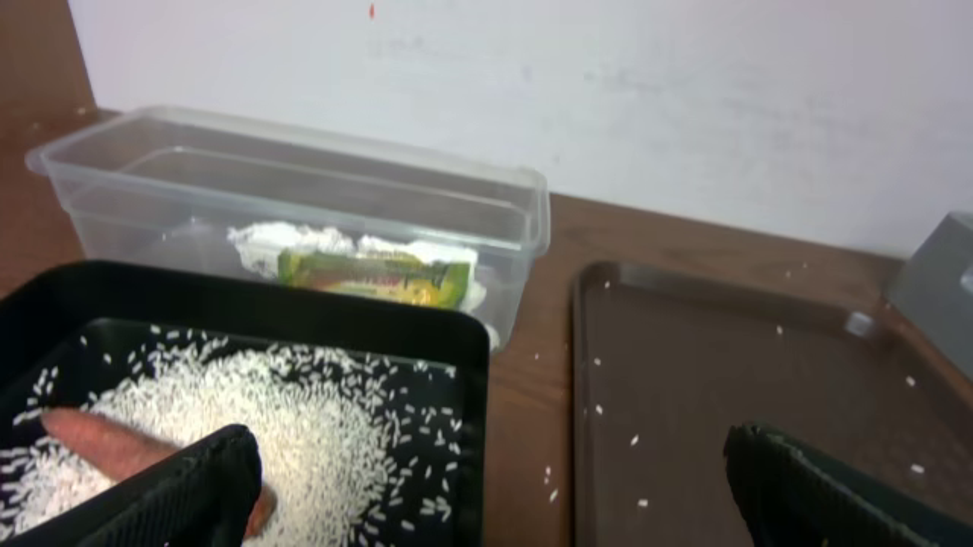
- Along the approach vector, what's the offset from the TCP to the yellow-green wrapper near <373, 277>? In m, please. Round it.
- In the gripper's forward direction, the gap from the tips to the yellow-green wrapper near <373, 277> measures 0.21 meters.
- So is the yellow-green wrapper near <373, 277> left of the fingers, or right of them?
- Relative to the end effector, the yellow-green wrapper near <373, 277> falls on the left.
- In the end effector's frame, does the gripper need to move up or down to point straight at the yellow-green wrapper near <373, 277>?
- In the gripper's frame, the vertical direction toward the yellow-green wrapper near <373, 277> is down.
